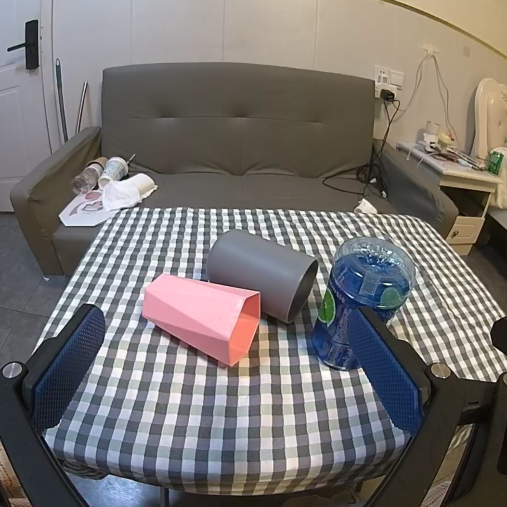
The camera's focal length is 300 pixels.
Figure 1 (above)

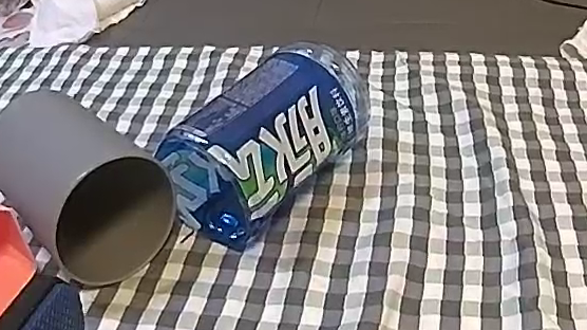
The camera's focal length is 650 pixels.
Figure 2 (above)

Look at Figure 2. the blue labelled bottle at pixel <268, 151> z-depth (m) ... 0.31
